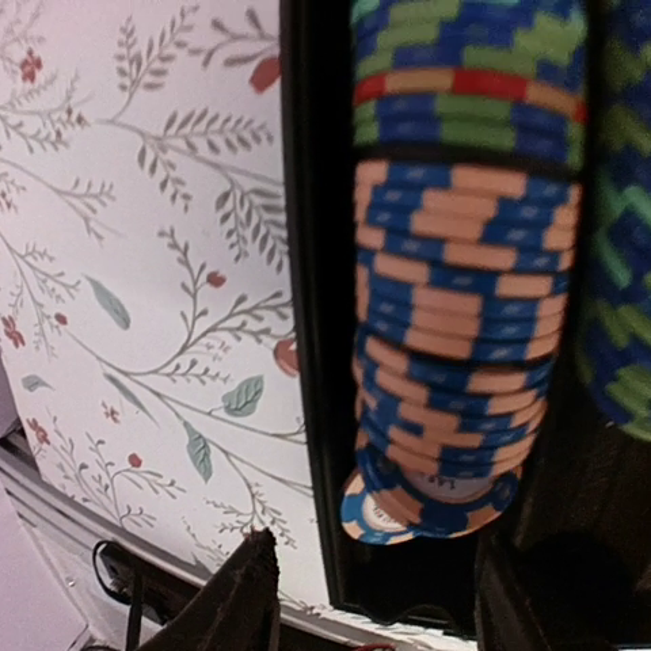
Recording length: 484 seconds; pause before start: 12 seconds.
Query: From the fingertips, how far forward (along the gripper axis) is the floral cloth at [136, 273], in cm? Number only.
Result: 6.9
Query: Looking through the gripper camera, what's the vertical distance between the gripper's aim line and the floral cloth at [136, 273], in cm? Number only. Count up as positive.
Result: 4.1
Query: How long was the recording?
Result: 484 seconds
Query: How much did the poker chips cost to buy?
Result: The photo can't show what the poker chips cost.
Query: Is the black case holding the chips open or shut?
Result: The case is open, with its contents in view.
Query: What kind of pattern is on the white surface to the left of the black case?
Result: Leafy branches with small red flowers
